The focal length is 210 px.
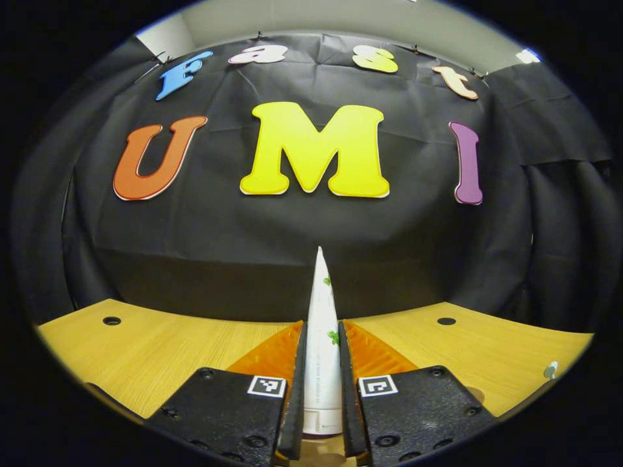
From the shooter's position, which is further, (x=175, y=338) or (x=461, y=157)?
(x=461, y=157)

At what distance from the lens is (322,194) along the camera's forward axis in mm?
461

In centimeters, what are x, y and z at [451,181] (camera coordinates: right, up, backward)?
(39.6, 17.3, -47.8)

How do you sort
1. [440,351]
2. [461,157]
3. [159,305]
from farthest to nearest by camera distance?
[461,157] > [159,305] > [440,351]

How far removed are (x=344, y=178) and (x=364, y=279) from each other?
274mm

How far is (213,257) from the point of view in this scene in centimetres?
40.9

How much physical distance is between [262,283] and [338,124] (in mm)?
485

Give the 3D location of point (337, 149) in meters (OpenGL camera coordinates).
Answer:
(0.062, 0.235, -0.470)

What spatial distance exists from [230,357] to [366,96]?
2.662 ft

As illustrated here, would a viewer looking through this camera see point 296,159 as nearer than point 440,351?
No

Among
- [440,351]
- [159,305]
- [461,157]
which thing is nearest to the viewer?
[440,351]

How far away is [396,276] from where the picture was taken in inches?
19.26

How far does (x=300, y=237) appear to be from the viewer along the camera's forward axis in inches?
17.44

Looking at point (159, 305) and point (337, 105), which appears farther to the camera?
point (337, 105)

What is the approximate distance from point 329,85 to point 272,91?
18.2 centimetres

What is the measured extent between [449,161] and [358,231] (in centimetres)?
37.8

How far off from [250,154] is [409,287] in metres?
0.565

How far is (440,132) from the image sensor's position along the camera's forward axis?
1.603ft

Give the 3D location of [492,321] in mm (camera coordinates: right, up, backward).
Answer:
(469, -258, -339)

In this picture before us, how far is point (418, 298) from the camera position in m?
0.516

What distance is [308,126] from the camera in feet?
1.540

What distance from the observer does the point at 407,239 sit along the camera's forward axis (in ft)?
1.583

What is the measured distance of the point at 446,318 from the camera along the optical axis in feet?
1.377
